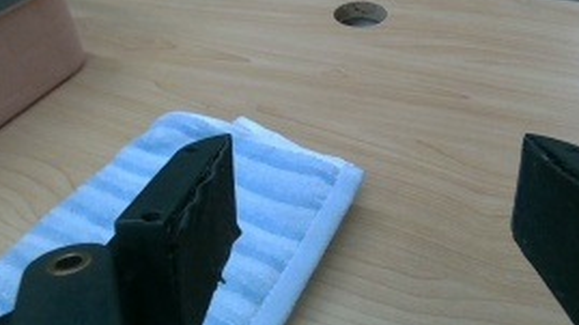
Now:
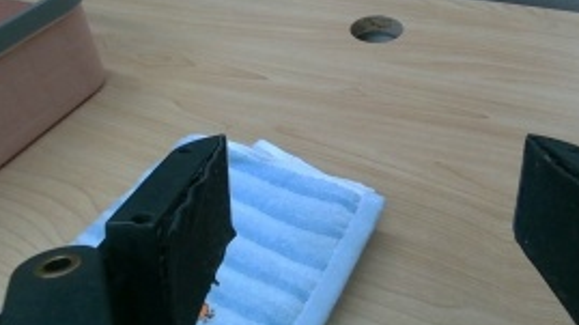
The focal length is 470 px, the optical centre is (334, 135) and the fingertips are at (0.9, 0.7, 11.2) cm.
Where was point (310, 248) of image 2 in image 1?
[287, 219]
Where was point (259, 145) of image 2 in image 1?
[238, 121]
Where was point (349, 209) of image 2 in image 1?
[328, 182]
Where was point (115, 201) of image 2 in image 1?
[90, 177]
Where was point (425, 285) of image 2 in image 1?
[403, 257]
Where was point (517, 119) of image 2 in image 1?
[499, 99]
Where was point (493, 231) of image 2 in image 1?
[474, 206]
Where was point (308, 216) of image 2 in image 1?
[287, 189]
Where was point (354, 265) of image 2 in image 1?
[331, 237]
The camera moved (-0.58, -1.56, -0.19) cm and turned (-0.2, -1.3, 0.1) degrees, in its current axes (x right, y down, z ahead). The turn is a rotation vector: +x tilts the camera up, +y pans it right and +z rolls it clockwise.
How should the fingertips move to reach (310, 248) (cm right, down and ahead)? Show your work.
Same point in image 1: (287, 219)
Lens distortion: small
With the camera's turn undone = (287, 219) rotated by (0.2, 1.3, -0.1) degrees = (298, 217)
Disparity in y = 217 - 248 = -31 px
Pixels from centre = 217 - 135 = 82 px
Depth = (focal length * move down - pixels from centre * move ahead) / disparity = (470 * (-1.56) - 82 * (-0.19)) / (-31) = (-733.2 - (-15.58)) / (-31) = -717.62 / (-31) = 23.1 cm
Right of the camera = (x - centre x) * depth / focal length = (310 - 334) * 23.1 / 470 = -1.2 cm
Down from the camera = (y - centre y) * depth / focal length = (248 - 135) * 23.1 / 470 = 5.6 cm
Offset = (right, down, depth) - fingertips = (-1.2, 5.6, 23.1) - (0.9, 0.7, 11.2) = (-2.1, 4.9, 11.9) cm
Would the fingertips close on that exact spot? no
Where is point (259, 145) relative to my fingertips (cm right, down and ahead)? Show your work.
Same point in image 1: (238, 121)
Lens distortion: small
With the camera's turn undone = (238, 121) rotated by (0.2, 1.3, -0.1) degrees = (249, 120)
Disparity in y = 120 - 145 = -25 px
Pixels from centre = 120 - 135 = -15 px
Depth = (focal length * move down - pixels from centre * move ahead) / disparity = (470 * (-1.56) - (-15) * (-0.19)) / (-25) = (-733.2 - 2.85) / (-25) = -736.05 / (-25) = 29.4 cm
Right of the camera = (x - centre x) * depth / focal length = (259 - 334) * 29.4 / 470 = -4.7 cm
Down from the camera = (y - centre y) * depth / focal length = (145 - 135) * 29.4 / 470 = 0.6 cm
Offset = (right, down, depth) - fingertips = (-4.7, 0.6, 29.4) - (0.9, 0.7, 11.2) = (-5.6, -0.1, 18.2) cm
Would the fingertips close on that exact spot? no
